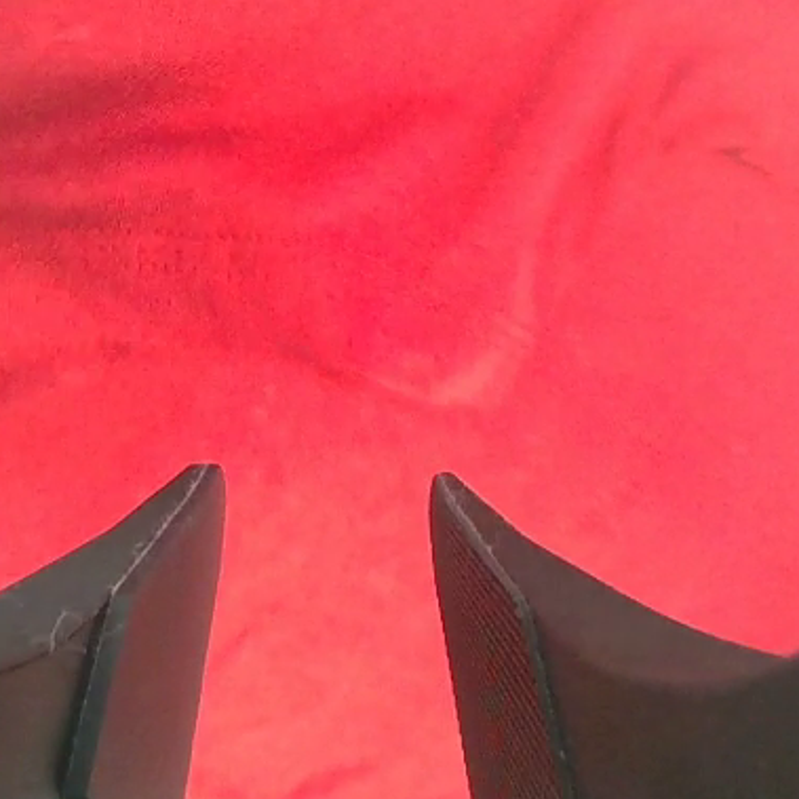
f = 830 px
Prompt: How should I move, left or right, to get my gripper in line with the red cloth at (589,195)?
Response: right

Prompt: How far away along the pointing direction is the red cloth from the gripper fingertips?
Response: 3.6 inches

